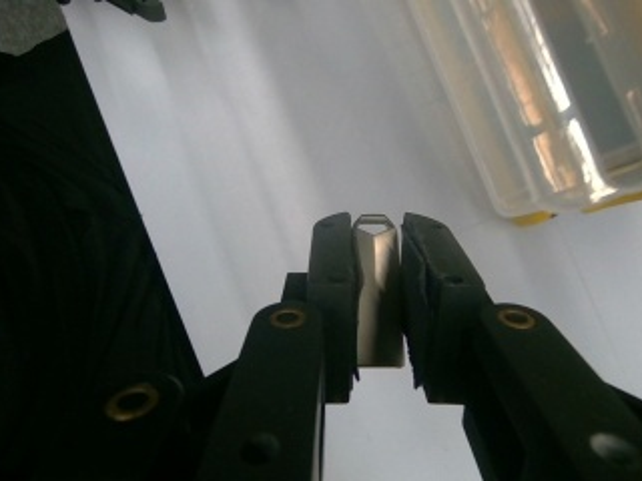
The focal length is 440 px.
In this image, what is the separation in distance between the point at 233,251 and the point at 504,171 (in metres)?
0.25

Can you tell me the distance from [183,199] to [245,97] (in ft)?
0.36

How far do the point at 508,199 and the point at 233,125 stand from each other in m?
0.26

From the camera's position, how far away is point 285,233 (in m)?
0.40

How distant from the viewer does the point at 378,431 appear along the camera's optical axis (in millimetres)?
382

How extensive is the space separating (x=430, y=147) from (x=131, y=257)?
33.0 cm

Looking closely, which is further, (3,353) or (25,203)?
(25,203)

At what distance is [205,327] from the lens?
39.3 cm

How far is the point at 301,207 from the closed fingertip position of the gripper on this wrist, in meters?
0.29

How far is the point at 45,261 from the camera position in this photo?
42.6cm

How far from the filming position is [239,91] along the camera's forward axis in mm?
403

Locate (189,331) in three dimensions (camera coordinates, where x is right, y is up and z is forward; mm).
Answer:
(-116, -81, 393)

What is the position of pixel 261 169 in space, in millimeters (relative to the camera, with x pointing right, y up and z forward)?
(-53, 65, 399)

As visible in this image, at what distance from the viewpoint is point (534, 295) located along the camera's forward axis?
384 millimetres

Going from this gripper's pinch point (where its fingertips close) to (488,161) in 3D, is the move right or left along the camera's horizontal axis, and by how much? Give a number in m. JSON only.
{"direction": "right", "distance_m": 0.136}

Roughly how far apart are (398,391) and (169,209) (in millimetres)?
262

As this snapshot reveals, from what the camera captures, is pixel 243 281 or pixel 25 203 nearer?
pixel 243 281

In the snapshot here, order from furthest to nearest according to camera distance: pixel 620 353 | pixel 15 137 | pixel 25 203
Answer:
pixel 15 137 → pixel 25 203 → pixel 620 353

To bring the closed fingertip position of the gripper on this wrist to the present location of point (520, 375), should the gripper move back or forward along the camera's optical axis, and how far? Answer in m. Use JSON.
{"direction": "back", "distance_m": 0.055}

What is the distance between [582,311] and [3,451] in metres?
0.53

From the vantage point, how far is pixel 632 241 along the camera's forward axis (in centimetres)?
38.4

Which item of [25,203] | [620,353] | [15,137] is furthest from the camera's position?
[15,137]

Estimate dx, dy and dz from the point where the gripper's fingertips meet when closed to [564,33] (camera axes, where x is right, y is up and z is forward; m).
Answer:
(0.122, 0.123, 0.124)

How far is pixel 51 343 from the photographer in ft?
1.39

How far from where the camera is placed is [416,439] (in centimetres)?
38.0

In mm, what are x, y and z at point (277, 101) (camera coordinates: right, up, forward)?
(-39, 128, 402)
